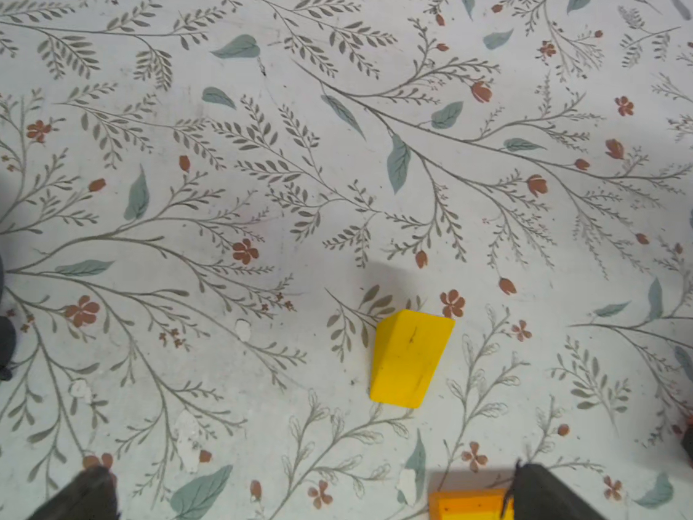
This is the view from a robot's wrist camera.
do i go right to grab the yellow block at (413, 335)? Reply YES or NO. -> YES
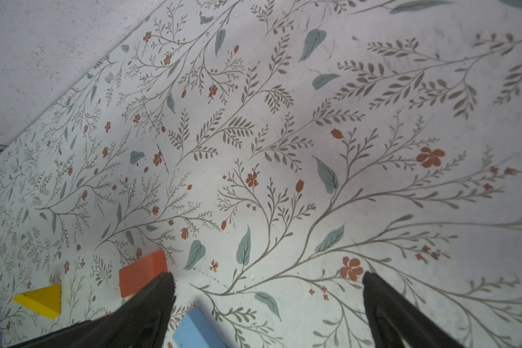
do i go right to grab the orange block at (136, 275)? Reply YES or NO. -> NO
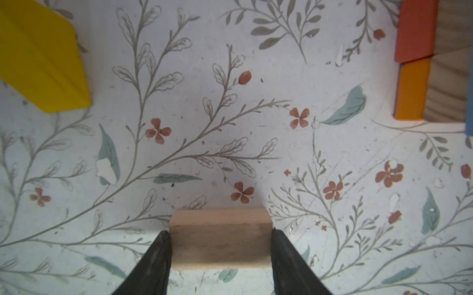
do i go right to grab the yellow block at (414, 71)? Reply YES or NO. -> YES
